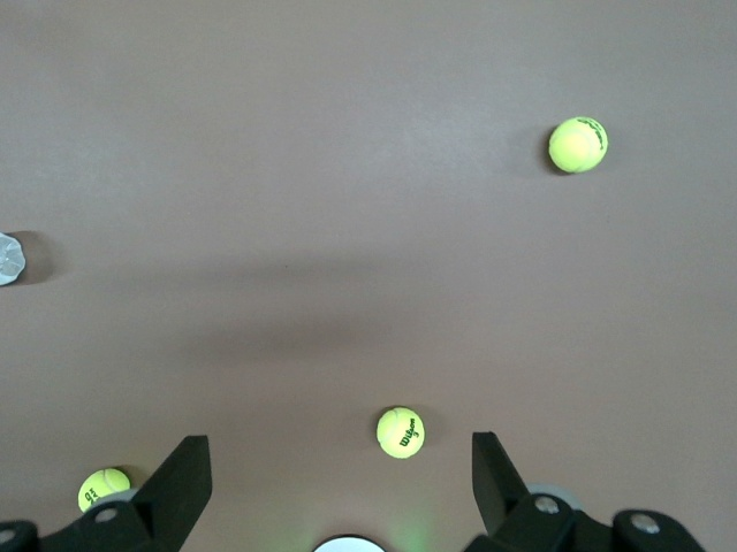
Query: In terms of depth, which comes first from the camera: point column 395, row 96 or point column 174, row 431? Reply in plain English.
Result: Checking point column 395, row 96 against point column 174, row 431, the one with less depth is point column 395, row 96.
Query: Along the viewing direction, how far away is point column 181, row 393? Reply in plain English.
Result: In this image, the depth of point column 181, row 393 is roughly 67.6 centimeters.
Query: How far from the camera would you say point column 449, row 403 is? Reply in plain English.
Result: Along the camera's viewing axis, point column 449, row 403 is 66.5 centimeters out.
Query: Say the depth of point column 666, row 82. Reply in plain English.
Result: From where the picture was taken, point column 666, row 82 is about 56.7 centimeters away.
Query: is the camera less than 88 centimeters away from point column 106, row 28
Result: yes
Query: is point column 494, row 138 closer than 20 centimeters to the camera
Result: no
